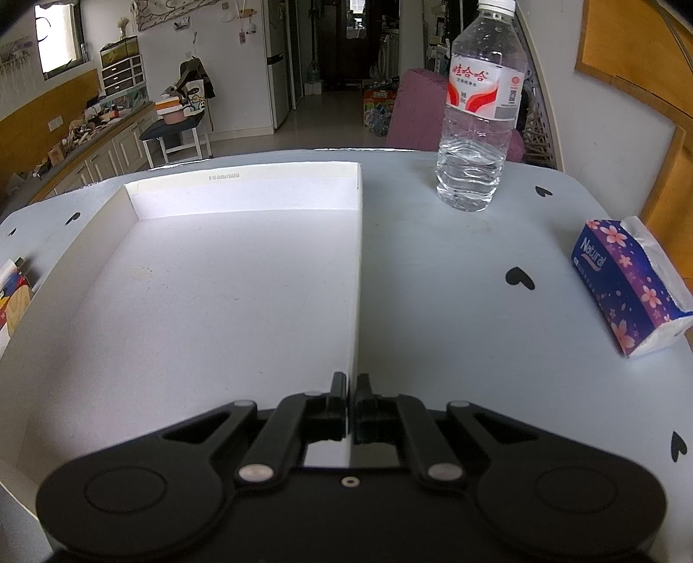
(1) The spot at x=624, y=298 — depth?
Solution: Its depth is about 187 millimeters.
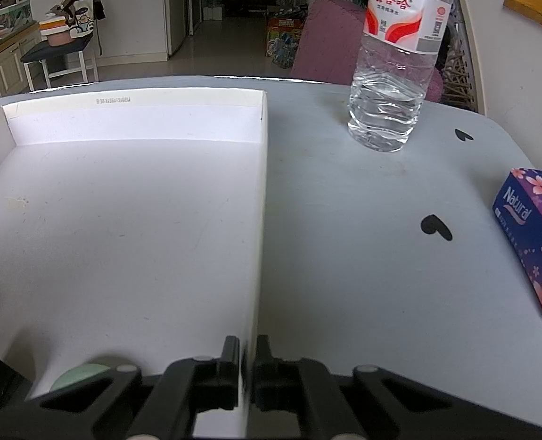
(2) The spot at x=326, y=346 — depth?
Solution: Its depth is about 179 millimeters.
